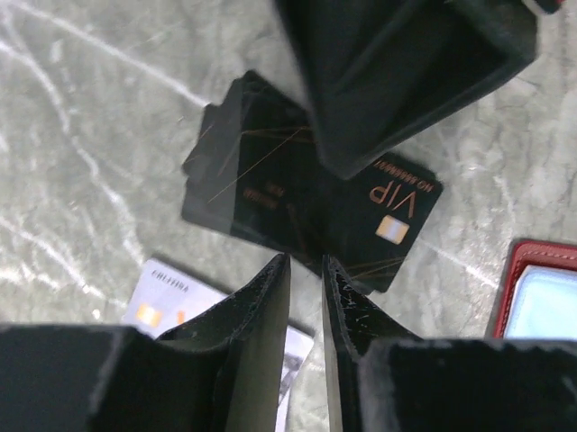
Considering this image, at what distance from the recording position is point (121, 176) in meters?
0.182

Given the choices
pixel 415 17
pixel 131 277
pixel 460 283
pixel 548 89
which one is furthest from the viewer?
pixel 131 277

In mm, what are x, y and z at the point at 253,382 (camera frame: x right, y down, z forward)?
(-7, 33, 76)

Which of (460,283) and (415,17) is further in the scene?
(460,283)

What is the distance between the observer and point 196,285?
7.18 inches

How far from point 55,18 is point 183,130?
2.77 inches

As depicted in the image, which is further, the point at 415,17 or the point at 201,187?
the point at 201,187

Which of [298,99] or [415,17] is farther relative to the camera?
[298,99]

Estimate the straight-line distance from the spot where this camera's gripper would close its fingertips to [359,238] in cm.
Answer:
3.0

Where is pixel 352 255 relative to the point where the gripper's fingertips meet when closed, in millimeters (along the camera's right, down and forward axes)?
(21, -1, 18)

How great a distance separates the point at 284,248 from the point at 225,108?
0.213 ft

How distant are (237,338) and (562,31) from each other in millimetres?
161

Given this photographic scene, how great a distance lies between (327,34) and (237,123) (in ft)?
0.238

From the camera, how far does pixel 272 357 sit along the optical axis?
0.104 m

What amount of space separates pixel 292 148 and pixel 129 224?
3.35 inches

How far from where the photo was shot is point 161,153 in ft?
0.579

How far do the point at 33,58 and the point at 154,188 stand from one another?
75mm

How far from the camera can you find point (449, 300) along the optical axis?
0.168 m

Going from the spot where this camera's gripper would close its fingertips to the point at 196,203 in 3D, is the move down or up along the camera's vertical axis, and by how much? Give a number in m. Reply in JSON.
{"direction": "up", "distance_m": 0.024}

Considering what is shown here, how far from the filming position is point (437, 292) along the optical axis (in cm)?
16.8

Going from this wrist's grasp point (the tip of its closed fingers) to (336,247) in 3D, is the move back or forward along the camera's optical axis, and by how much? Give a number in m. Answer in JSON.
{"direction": "forward", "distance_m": 0.019}

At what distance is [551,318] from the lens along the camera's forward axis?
0.152 m

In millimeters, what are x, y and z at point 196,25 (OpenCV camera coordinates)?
(-37, -78, 163)

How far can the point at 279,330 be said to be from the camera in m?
0.118

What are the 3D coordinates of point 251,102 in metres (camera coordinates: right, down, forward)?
(-0.015, -0.047, 0.164)

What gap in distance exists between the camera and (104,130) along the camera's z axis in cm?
17.9

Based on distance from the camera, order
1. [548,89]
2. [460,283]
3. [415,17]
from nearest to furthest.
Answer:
[415,17]
[548,89]
[460,283]
